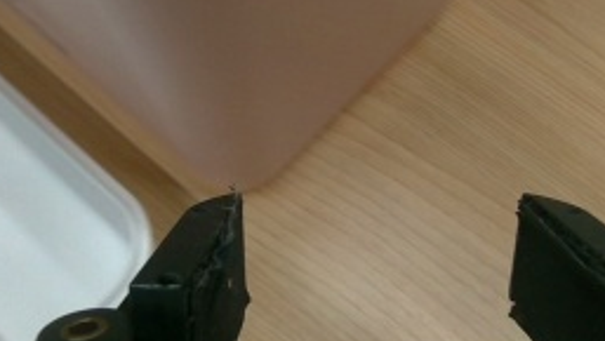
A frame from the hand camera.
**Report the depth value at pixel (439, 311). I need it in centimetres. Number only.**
18.0

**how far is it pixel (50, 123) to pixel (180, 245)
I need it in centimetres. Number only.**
16.6

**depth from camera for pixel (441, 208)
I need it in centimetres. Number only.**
19.7

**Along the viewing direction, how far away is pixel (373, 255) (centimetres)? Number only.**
19.1

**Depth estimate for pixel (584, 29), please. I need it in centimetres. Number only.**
23.2

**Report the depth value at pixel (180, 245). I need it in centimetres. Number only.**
8.1

